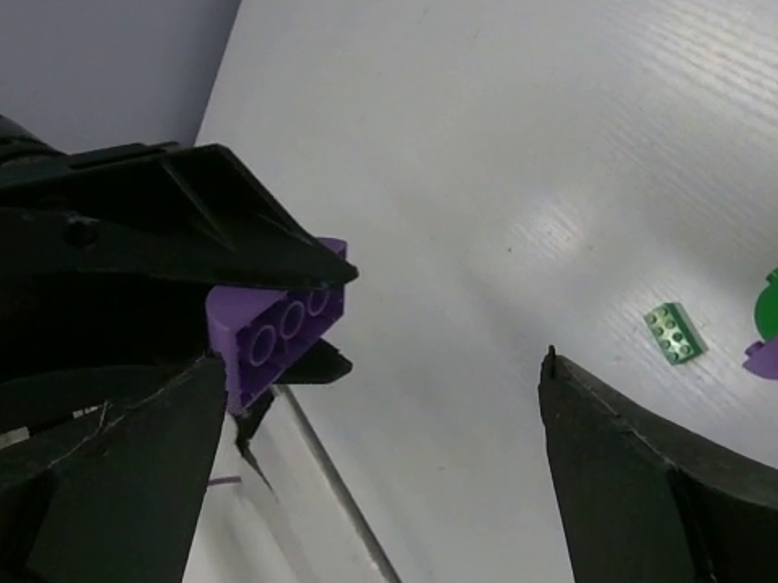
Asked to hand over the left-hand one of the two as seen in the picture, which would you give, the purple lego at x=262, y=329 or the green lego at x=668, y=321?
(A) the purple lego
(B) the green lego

A

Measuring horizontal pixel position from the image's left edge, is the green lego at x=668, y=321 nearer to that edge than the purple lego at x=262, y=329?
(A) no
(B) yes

A

